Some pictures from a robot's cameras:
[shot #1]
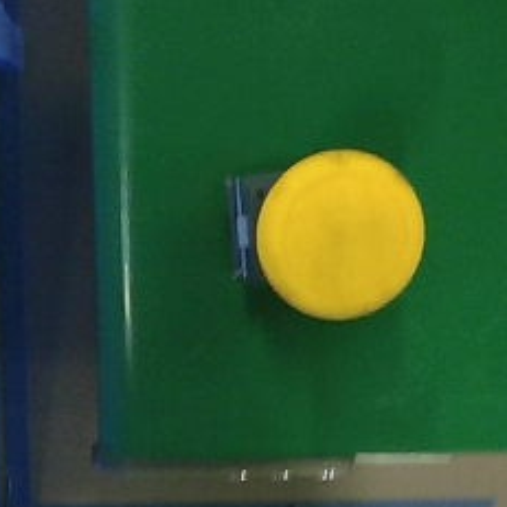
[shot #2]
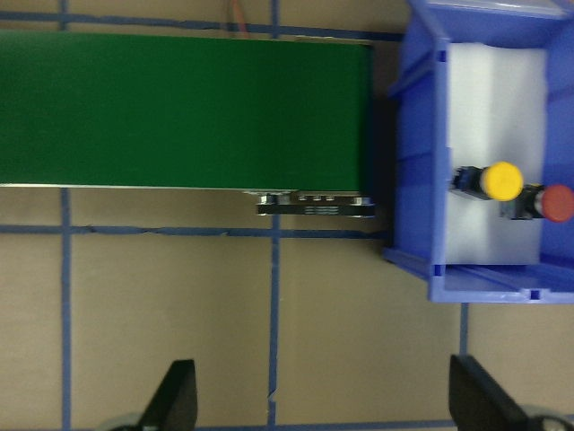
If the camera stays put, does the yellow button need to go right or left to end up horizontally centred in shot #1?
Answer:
left
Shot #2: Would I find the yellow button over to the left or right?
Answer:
right
